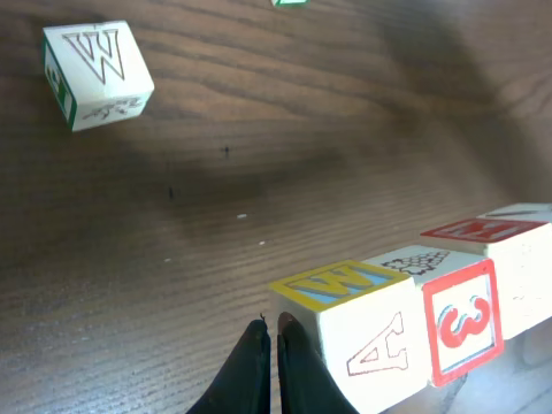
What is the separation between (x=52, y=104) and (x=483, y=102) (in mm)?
356

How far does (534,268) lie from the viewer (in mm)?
115

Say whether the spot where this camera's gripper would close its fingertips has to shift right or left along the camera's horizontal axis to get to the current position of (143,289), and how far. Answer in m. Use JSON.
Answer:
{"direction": "left", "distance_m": 0.057}

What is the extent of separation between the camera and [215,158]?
0.19 metres

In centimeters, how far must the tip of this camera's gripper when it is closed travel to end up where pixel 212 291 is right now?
8.8

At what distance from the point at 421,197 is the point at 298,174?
11.2 centimetres

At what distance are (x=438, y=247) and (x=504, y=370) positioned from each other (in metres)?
0.25

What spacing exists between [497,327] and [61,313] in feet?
0.50

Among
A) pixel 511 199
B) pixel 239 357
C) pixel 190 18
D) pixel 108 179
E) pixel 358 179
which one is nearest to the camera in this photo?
pixel 239 357

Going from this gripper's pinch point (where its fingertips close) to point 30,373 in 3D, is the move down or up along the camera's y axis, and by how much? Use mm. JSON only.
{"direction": "down", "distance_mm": 27}

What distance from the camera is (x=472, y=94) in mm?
343

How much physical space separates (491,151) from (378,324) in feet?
1.06

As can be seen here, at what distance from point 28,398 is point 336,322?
123 mm

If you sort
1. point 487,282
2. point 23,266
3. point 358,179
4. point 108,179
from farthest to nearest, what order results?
point 358,179 → point 108,179 → point 23,266 → point 487,282

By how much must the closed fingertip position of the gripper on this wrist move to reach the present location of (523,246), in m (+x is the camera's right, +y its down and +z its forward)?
(0.076, -0.022, 0.018)

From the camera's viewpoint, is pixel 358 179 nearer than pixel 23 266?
No

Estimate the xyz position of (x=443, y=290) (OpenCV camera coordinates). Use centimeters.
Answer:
(4.3, 2.2, 9.6)

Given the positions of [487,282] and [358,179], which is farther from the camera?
[358,179]

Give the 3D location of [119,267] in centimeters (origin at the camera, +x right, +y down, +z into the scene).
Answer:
(-6.6, 2.6, 15.8)

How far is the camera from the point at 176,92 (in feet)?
0.61

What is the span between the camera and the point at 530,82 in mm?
420

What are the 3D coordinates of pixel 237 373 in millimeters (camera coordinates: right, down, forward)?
(-7, 29, 66)

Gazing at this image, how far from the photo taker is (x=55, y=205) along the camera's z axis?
149 millimetres

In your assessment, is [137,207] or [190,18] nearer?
[137,207]

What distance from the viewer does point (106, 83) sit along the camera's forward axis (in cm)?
13.8

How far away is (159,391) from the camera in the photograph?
15.8 cm

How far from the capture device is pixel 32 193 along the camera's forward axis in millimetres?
145
